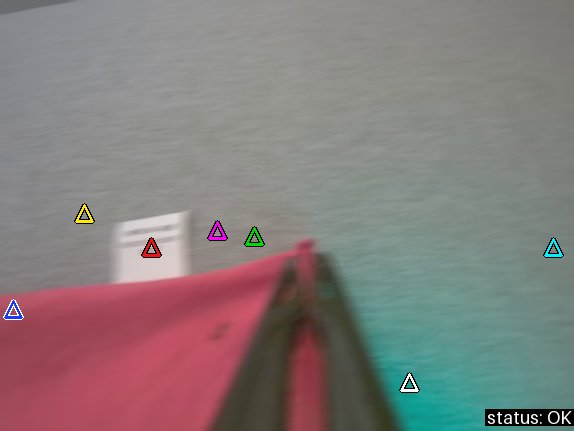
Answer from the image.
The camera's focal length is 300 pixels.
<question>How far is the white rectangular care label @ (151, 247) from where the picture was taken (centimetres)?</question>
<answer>11.5 cm</answer>
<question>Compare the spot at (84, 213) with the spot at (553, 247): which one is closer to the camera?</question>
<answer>the spot at (553, 247)</answer>
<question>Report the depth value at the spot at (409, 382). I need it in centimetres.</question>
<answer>8.8 cm</answer>
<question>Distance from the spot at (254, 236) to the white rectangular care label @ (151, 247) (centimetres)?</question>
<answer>3.9 cm</answer>
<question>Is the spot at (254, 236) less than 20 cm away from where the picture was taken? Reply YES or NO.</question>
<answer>YES</answer>
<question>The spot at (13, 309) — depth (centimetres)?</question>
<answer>10.1 cm</answer>
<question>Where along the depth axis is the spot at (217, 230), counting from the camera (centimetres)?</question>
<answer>11.6 cm</answer>
